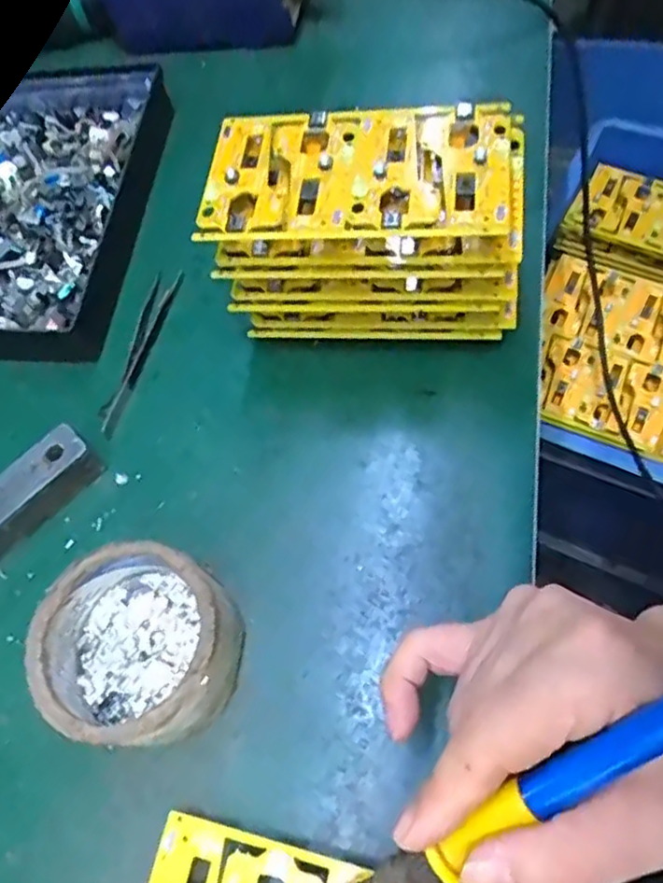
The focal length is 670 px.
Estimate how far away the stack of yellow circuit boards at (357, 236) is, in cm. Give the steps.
Edge pixels: (194, 221), (524, 221)
Actual span across the line of sight ~ 17.3 cm
Span in pixels = 524 - 194 = 330 px
Distance from the camera = focal length * actual span / span in pixels = 670 * 17.3 / 330 = 35.1 cm
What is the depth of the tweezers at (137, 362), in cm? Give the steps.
Edge pixels: (180, 273), (106, 437)
Actual span across the line of sight ~ 11.1 cm
Span in pixels = sqrt((180 - 106)**2 + (437 - 273)**2) = 180 px
Distance from the camera = focal length * actual span / span in pixels = 670 * 11.1 / 180 = 41.3 cm
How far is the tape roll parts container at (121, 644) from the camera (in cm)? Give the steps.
Edge pixels: (25, 641), (245, 641)
Actual span across the line of sight ~ 10.1 cm
Span in pixels = 245 - 25 = 220 px
Distance from the camera = focal length * actual span / span in pixels = 670 * 10.1 / 220 = 30.8 cm
